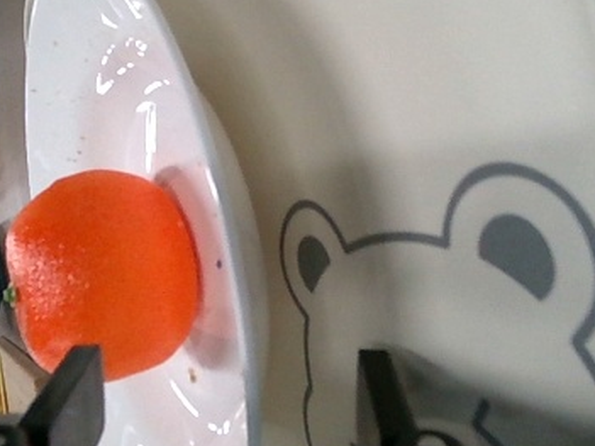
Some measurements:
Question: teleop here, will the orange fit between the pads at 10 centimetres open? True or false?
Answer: True

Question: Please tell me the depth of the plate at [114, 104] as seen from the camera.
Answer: 27.8 centimetres

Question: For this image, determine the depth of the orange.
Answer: 21.1 centimetres

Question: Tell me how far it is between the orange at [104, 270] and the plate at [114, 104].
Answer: 8.9 centimetres

